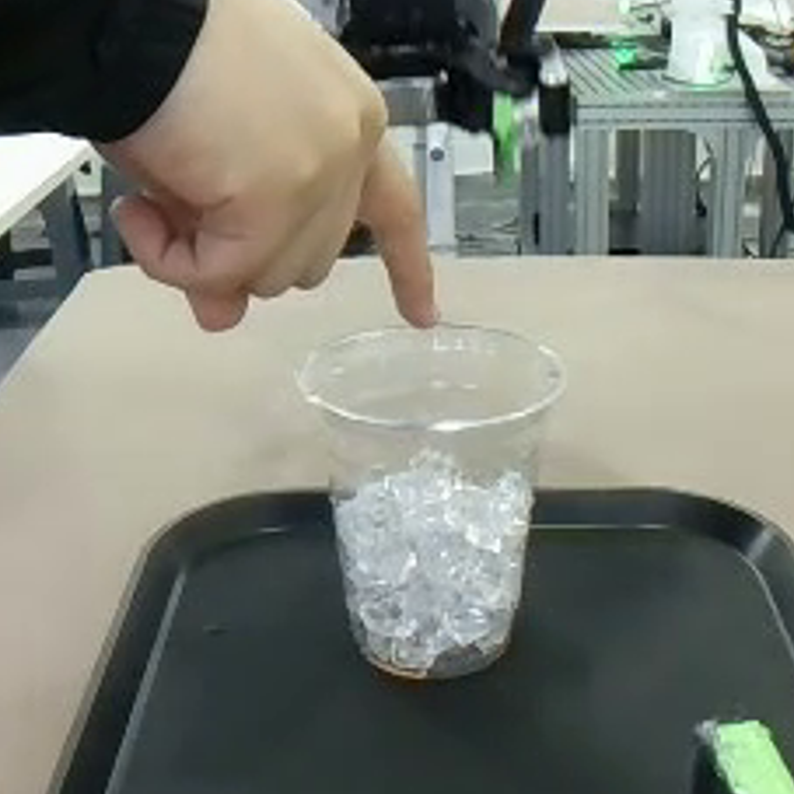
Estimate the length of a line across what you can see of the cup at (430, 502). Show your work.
Physical size ≈ 12.3 cm
Opposite edges: (430, 330), (430, 676)
Apparent size = 676 - 330 = 346 px
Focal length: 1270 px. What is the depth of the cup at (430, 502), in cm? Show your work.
Depth = focal length × physical size / apparent size = 1270 × 12.3 / 346 = 45.1 cm
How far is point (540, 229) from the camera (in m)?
2.646
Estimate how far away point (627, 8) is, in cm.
269.3
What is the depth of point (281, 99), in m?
0.318
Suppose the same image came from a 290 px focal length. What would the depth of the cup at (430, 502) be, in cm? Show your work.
Depth = focal length × physical size / apparent size = 290 × 12.3 / 346 = 10.3 cm
